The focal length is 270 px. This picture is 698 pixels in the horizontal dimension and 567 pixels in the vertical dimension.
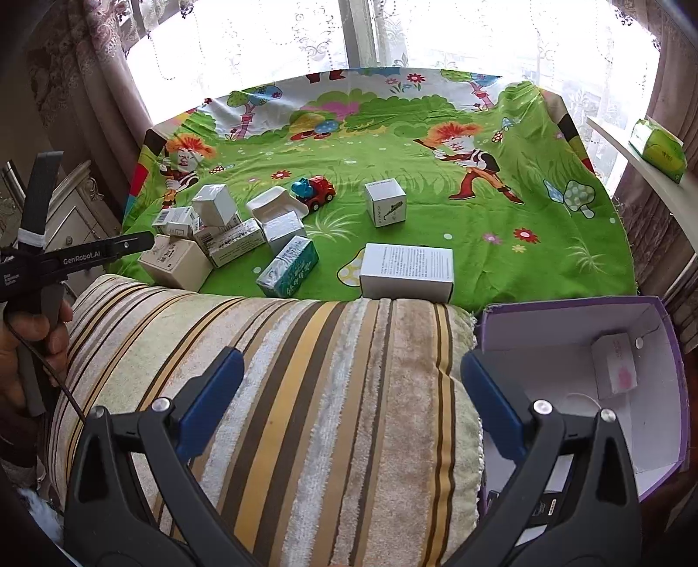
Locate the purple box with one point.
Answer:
(580, 371)

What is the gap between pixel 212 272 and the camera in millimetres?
314

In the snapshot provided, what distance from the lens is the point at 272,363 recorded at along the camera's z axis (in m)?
0.142

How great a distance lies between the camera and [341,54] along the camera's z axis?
1.841 ft

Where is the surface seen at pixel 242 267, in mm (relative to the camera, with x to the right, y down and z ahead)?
(-136, -5, 313)

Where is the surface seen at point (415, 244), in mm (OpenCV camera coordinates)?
(72, -30, 300)

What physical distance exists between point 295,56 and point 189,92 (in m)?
0.358

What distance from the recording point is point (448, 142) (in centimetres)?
45.6

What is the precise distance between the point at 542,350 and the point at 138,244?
1.593 ft

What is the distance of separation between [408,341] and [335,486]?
9.7 cm

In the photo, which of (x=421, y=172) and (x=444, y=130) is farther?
(x=444, y=130)

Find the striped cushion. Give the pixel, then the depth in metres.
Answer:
(306, 349), 0.152 metres

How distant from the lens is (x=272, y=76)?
0.596 m

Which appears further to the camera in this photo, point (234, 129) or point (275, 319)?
point (234, 129)

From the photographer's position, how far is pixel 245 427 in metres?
0.109

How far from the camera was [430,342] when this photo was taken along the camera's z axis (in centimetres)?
16.6

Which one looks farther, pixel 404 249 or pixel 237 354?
pixel 404 249

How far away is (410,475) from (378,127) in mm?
591

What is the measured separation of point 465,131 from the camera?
0.460m
